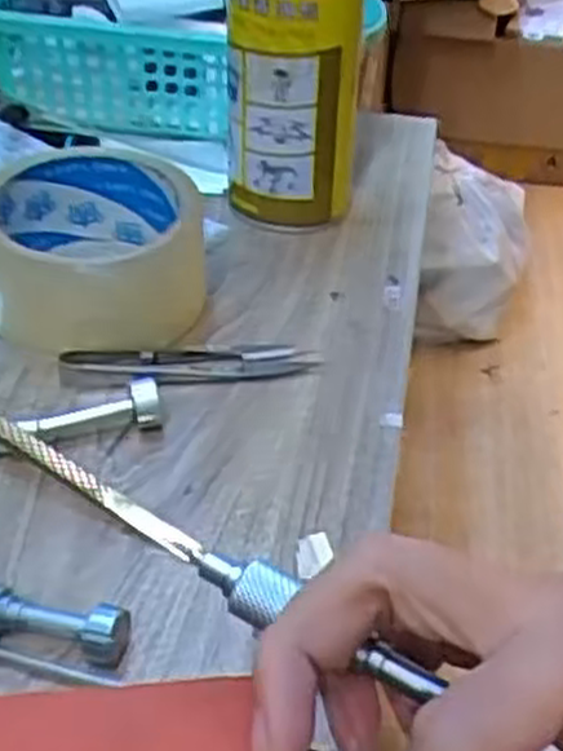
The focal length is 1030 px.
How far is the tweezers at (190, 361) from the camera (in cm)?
42.9
